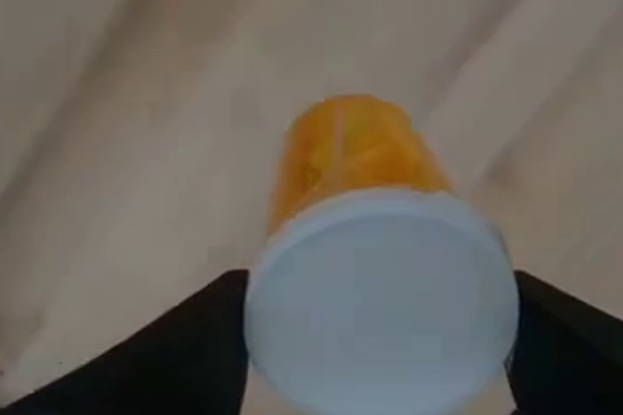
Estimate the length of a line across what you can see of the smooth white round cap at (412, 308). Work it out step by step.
Actual size ≈ 4.2 cm
Edges: (246, 308), (518, 308)
Apparent size = 518 - 246 = 272 px
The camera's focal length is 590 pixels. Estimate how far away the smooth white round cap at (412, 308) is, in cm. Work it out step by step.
Distance = focal length · actual size / apparent size = 590 · 4.2 / 272 = 9.1 cm
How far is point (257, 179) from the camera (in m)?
0.28
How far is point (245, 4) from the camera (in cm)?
25.1
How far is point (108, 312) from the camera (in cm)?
29.8
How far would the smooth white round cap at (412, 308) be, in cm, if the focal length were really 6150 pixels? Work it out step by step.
Distance = focal length · actual size / apparent size = 6150 · 4.2 / 272 = 95.0 cm
